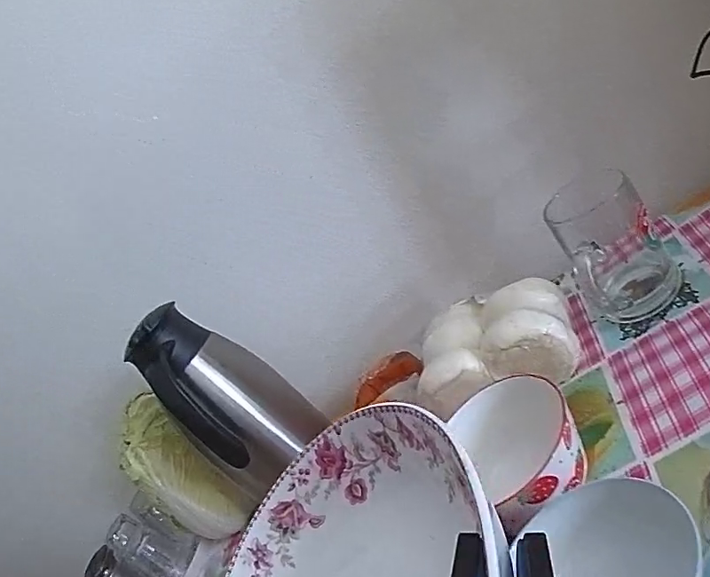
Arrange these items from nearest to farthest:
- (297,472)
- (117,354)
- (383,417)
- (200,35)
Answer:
(383,417) < (297,472) < (200,35) < (117,354)

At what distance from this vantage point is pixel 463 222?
61.8 centimetres

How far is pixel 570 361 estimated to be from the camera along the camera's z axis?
1.373 feet

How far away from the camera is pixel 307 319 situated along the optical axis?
2.283 feet

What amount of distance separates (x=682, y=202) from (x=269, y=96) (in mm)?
466

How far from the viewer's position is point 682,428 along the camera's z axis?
301mm

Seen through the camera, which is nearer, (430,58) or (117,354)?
(430,58)

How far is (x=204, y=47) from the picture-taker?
56.8 cm

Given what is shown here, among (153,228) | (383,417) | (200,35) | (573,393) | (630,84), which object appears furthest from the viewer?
(153,228)

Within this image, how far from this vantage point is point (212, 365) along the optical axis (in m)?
0.537

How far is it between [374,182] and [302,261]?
0.427 feet

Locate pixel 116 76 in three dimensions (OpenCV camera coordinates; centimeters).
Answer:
(-30.2, -26.7, 59.2)

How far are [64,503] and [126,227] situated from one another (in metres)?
0.625

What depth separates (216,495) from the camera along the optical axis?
0.619m

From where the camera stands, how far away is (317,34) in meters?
0.548

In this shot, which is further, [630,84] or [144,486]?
[144,486]

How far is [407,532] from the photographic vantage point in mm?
183

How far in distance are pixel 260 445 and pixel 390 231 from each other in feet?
0.914

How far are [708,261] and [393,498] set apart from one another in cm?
38.9

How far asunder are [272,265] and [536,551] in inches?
23.51

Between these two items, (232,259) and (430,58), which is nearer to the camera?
(430,58)

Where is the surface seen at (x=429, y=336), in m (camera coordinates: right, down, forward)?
(0.070, 0.046, 0.514)

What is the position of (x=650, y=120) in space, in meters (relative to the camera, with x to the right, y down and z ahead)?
(0.311, -0.204, 0.527)
